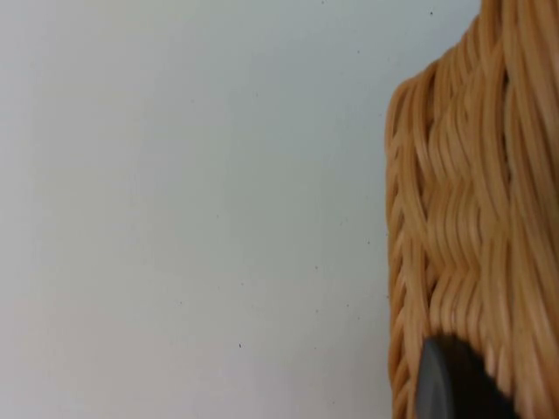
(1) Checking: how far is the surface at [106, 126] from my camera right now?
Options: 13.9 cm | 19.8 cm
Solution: 19.8 cm
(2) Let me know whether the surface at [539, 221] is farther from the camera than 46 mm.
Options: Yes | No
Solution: Yes
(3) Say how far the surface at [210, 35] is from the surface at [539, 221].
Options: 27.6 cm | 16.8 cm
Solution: 16.8 cm
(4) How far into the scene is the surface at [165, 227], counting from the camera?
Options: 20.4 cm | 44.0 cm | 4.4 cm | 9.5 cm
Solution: 20.4 cm
